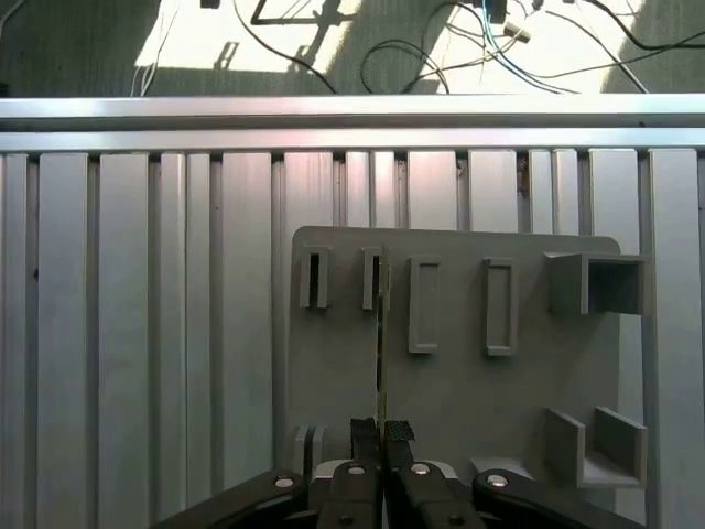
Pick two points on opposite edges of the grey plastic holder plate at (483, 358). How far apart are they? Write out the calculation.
Physical size ~ 20.6 cm
Opposite edges: (289, 347), (618, 360)
Size in the image = sqrt((618 - 289)**2 + (360 - 347)**2) = 329 px
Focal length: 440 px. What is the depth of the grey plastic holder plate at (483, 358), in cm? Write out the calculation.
Depth = focal length * physical size / size in the image = 440 * 20.6 / 329 = 27.6 cm
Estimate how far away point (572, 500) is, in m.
0.097
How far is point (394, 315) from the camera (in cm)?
26.9
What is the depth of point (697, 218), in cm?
28.1
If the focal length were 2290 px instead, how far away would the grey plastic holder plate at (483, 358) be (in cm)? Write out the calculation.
Depth = focal length * physical size / size in the image = 2290 * 20.6 / 329 = 143.4 cm
